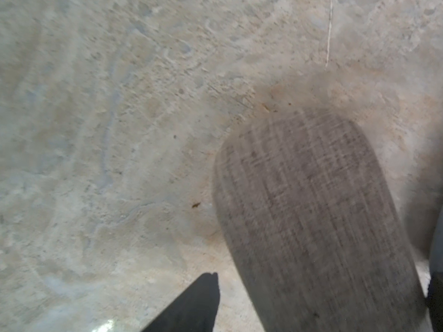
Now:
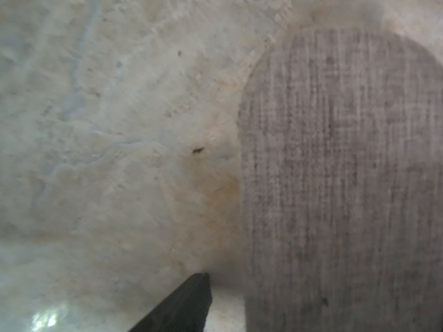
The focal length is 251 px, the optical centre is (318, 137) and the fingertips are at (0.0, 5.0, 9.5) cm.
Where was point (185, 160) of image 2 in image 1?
[187, 213]
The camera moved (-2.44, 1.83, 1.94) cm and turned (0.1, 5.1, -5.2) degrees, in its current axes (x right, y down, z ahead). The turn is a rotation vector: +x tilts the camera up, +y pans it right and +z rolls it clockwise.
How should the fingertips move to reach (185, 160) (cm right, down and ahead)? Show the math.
In image 1: (187, 213)
Lens distortion: small, but non-square pixels can throw off triangulation
Depth: about 8.4 cm
Right of the camera = (x - centre x) * depth / focal length = (185 - 318) * 8.4 / 251 = -4.5 cm
Down from the camera = (y - centre y) * depth / focal length = (160 - 137) * 8.4 / 251 = 0.8 cm
Offset = (right, down, depth) - fingertips = (-4.5, 0.8, 8.4) - (0.0, 5.0, 9.5) = (-4.5, -4.2, -1.1) cm
If I closed now, would that point be between the fingertips? no
